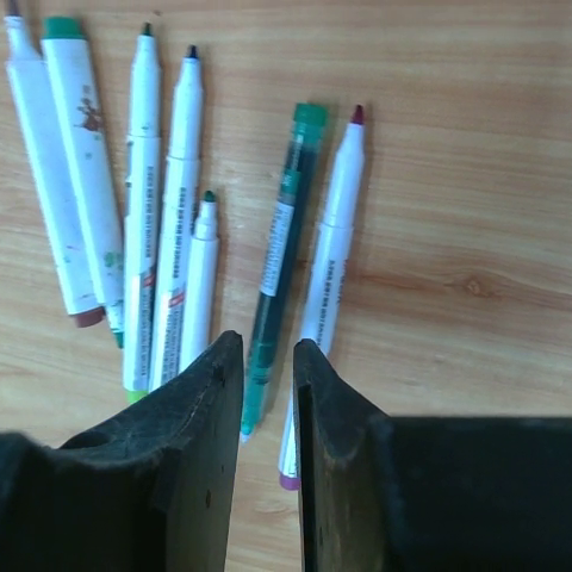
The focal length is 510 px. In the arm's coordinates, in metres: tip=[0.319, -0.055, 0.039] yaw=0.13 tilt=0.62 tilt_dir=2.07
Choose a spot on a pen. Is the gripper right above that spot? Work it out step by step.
Pen: at (311, 113)
Going straight down, the gripper lands at: (284, 321)
Gap right in the picture ≈ 0.008 m
Gap up in the picture ≈ 0.063 m
Picture right, in the arm's axes = (cos(yaw), sin(yaw)) = (cos(0.13), sin(0.13)) = (0.992, 0.130)
Picture up, in the arm's axes = (-sin(yaw), cos(yaw)) = (-0.130, 0.992)
Move = gap right × picture right + gap up × picture up = 0.008 × (0.992, 0.130) + 0.063 × (-0.130, 0.992) = (0.000, 0.064) m
Goal = tip + move = (0.319, -0.055) + (0.000, 0.064) = (0.319, 0.009) m
Distance to move = √(0.000² + 0.064²) = 0.064 m
Lined up (within 0.02 m)? 0.064 ≥ 0.02, so no
